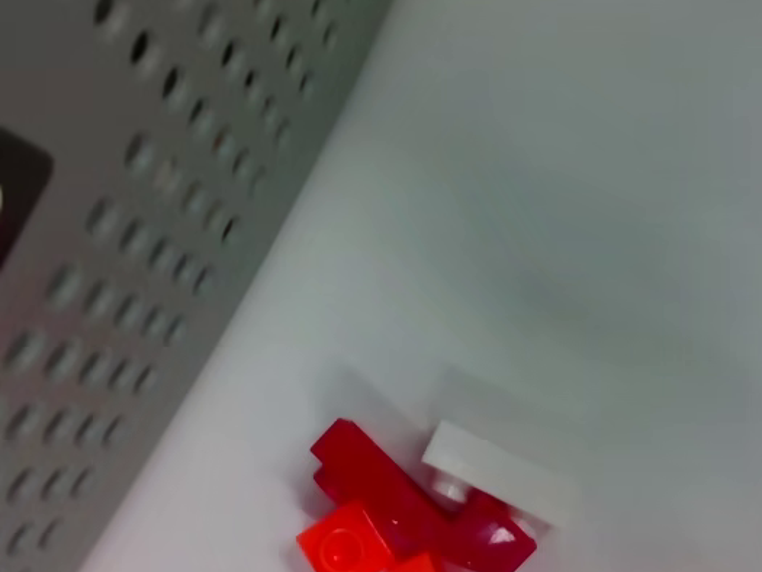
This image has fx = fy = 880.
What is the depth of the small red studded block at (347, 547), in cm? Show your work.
Real size ≈ 1.4 cm
Endpoints: (314, 568), (374, 531)
Apparent size = sqrt((374 - 314)^2 + (568 - 531)^2) = 70 px
Distance = focal length * real size / apparent size = 880 * 1.4 / 70 = 17.6 cm
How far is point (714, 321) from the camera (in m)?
0.191
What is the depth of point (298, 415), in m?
0.193
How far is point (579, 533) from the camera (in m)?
0.187
